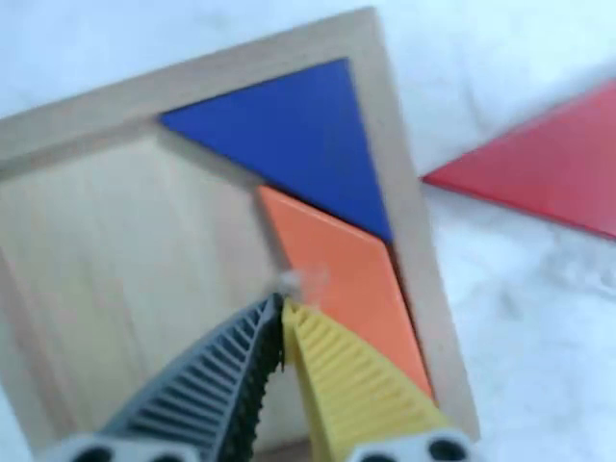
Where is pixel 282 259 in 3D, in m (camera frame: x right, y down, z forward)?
(-0.007, 0.008, 0.120)

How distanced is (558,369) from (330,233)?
80 mm

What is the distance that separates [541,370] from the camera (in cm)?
12.8

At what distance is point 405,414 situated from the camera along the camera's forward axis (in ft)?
0.268

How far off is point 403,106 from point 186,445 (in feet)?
0.306

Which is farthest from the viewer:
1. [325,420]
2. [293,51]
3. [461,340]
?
[461,340]

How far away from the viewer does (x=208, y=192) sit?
11.7 cm

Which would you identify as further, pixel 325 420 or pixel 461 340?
pixel 461 340

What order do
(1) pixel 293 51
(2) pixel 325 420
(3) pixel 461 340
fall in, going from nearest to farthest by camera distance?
(2) pixel 325 420
(1) pixel 293 51
(3) pixel 461 340

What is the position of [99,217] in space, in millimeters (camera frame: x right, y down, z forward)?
(-56, -4, 118)

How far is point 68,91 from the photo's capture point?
115 millimetres

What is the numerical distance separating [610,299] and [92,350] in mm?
149

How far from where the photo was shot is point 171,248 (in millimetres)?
120

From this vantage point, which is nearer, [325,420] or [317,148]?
[325,420]

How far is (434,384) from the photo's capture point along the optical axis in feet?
0.393

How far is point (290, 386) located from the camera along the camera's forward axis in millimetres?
126

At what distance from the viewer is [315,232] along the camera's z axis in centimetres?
11.3

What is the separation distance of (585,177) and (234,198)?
0.091 meters

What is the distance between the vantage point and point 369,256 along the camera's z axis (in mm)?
113

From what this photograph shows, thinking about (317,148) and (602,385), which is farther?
(602,385)

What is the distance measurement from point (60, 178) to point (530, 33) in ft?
0.424

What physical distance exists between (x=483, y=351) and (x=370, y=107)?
7.7cm

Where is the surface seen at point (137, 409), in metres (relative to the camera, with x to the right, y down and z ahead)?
(-0.032, 0.033, 0.083)
